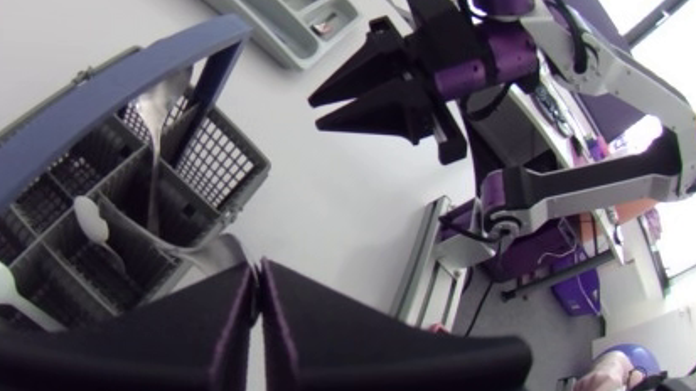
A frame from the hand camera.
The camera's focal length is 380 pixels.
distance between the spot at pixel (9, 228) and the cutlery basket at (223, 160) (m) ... 0.178
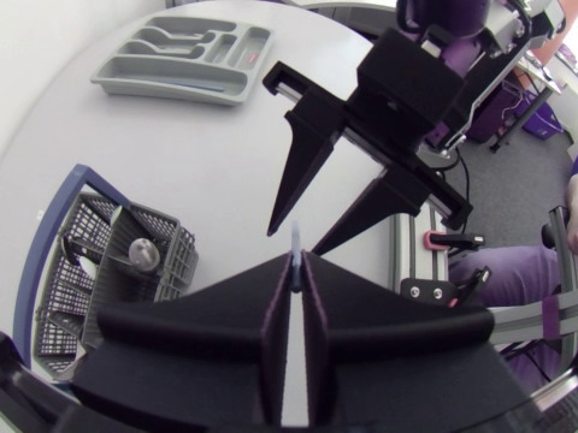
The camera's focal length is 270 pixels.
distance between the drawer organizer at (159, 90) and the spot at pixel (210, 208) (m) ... 0.269
